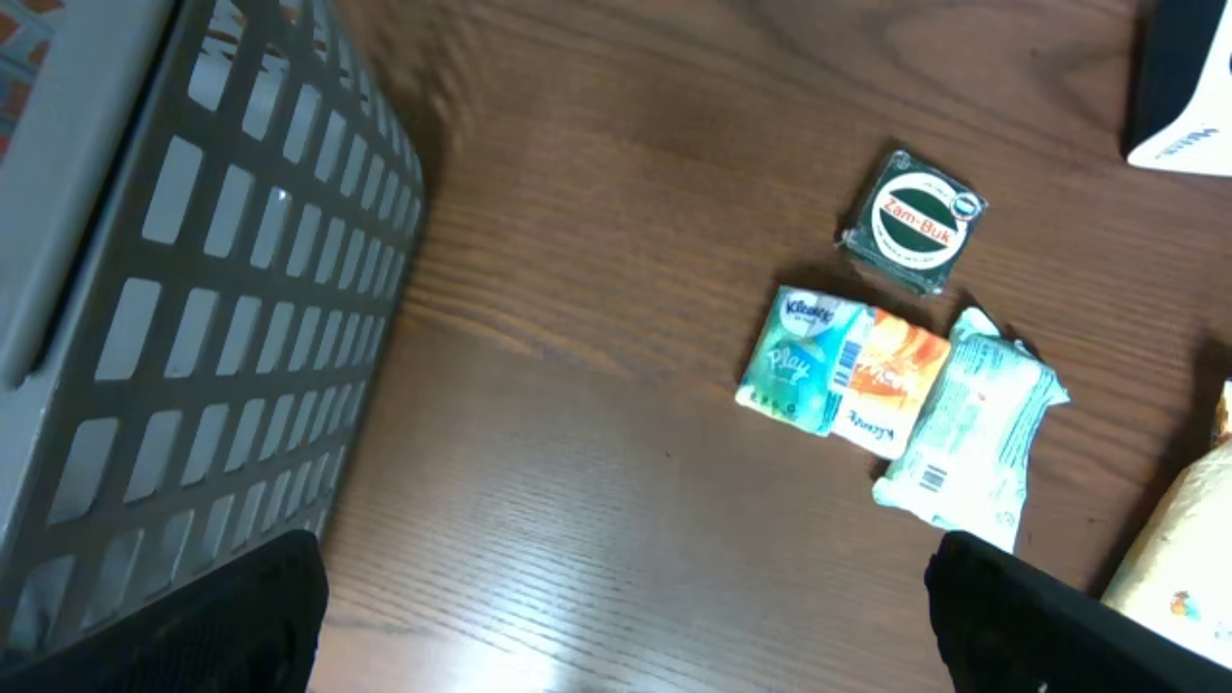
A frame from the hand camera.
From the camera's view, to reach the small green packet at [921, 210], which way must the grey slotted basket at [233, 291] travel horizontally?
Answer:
right
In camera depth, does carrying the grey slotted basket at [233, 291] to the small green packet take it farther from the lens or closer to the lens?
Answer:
farther
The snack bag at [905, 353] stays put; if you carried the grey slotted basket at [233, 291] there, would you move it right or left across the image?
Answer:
right
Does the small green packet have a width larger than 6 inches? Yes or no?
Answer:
No
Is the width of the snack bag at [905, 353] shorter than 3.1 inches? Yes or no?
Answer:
Yes
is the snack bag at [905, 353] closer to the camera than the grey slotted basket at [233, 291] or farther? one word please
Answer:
farther
